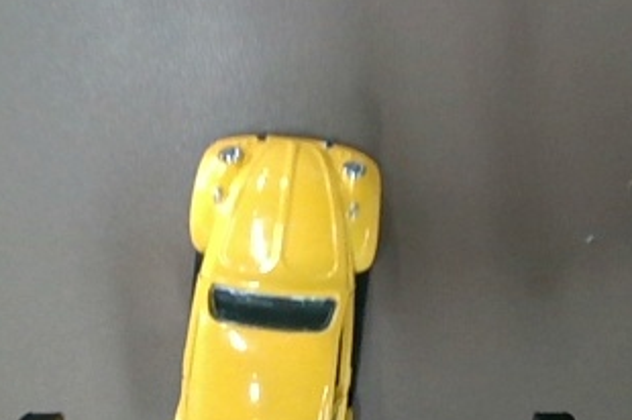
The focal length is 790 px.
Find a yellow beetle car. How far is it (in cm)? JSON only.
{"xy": [284, 206], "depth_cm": 17.9}
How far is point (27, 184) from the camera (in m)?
0.21
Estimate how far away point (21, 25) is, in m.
0.21
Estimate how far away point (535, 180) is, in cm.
21.2
